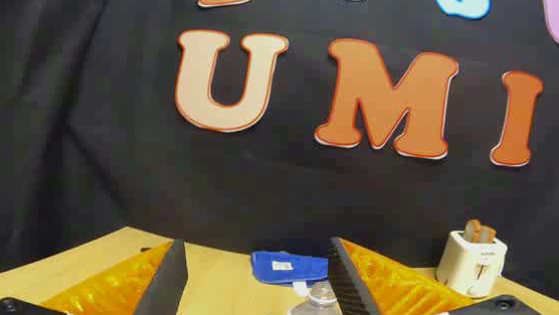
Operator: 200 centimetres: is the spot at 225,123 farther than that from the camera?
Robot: nope
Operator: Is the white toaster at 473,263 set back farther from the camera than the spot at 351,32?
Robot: nope
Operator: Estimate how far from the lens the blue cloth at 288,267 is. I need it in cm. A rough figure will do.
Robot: It's about 77 centimetres away.
